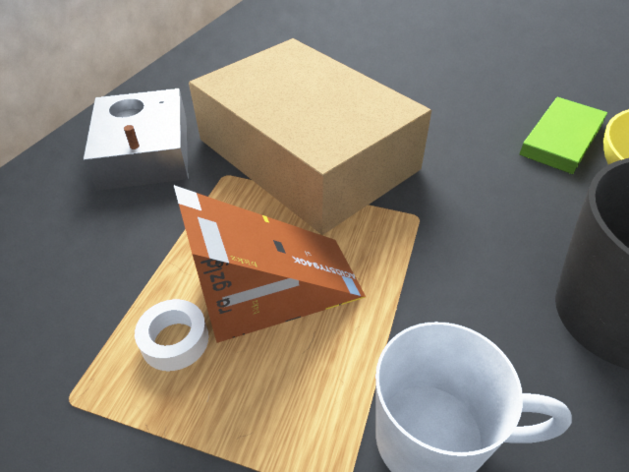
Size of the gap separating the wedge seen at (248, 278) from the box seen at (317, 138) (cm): 0.9
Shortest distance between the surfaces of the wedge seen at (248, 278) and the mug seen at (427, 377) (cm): 8.5
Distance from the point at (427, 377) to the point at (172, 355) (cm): 18.2
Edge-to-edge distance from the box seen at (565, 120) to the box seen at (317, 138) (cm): 11.3
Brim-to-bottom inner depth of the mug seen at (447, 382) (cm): 7.1
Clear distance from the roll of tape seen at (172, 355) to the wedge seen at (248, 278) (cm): 0.4
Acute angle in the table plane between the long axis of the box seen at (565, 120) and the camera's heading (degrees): 37
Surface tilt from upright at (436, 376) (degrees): 4
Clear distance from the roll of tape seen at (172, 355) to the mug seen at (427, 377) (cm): 13.7
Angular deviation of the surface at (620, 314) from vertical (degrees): 7
